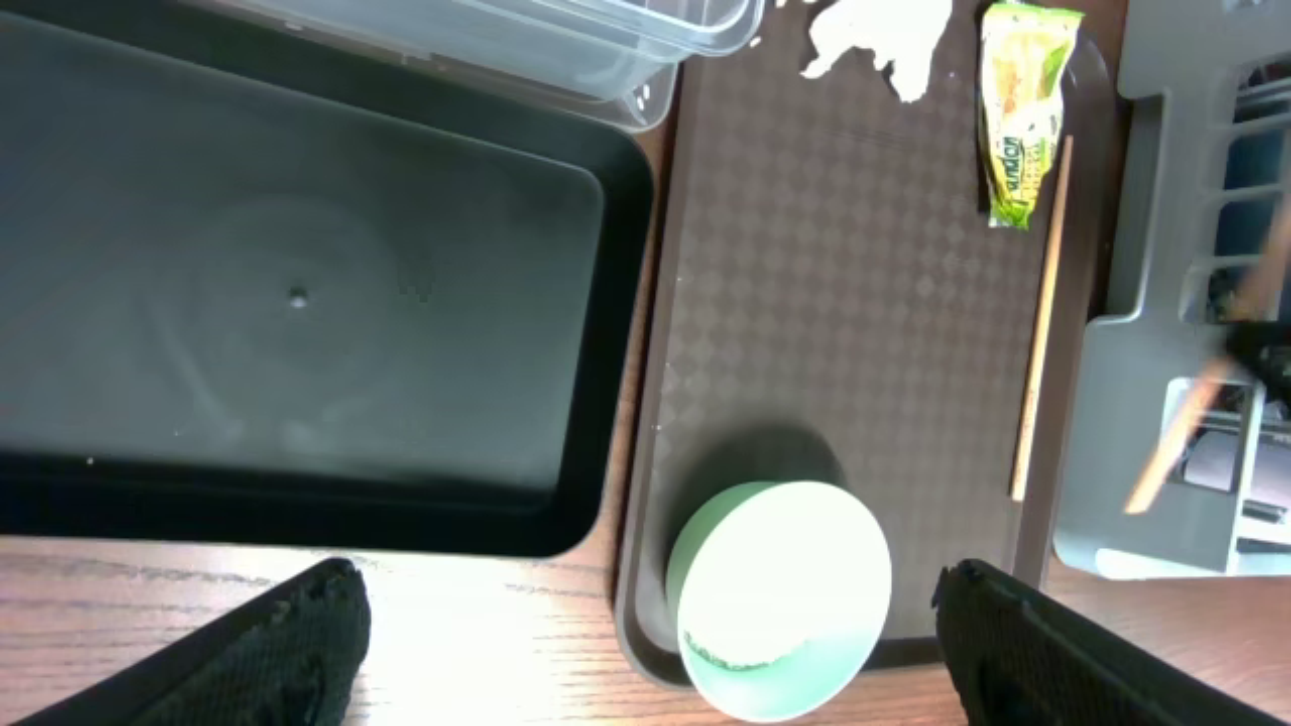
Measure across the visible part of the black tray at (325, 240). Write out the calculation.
Real size: about 19.3 cm
Edges: (307, 544), (328, 48)
Apparent size = sqrt((328 - 307)^2 + (544 - 48)^2) = 496 px
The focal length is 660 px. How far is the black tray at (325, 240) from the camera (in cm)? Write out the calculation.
Distance from the camera = focal length * real size / apparent size = 660 * 19.3 / 496 = 25.7 cm
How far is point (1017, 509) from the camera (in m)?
0.43
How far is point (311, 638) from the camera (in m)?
0.08
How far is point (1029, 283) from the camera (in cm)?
42.1
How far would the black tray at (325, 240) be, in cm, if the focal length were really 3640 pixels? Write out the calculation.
Distance from the camera = focal length * real size / apparent size = 3640 * 19.3 / 496 = 141.6 cm
